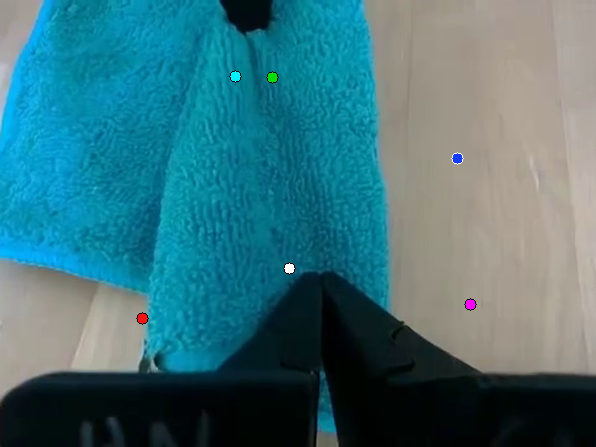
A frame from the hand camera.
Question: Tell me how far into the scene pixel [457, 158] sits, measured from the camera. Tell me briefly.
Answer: About 12.1 cm from the camera.

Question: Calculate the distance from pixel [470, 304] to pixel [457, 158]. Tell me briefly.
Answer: approx 4.4 cm

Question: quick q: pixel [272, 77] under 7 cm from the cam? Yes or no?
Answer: No

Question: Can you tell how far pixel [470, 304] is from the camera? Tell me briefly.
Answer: Around 10.5 cm.

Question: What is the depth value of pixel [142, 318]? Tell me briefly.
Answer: 11.5 cm, roughly.

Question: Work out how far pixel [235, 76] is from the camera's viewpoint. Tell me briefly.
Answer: About 12.4 cm.

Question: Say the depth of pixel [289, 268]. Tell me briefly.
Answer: Close to 10.9 cm.

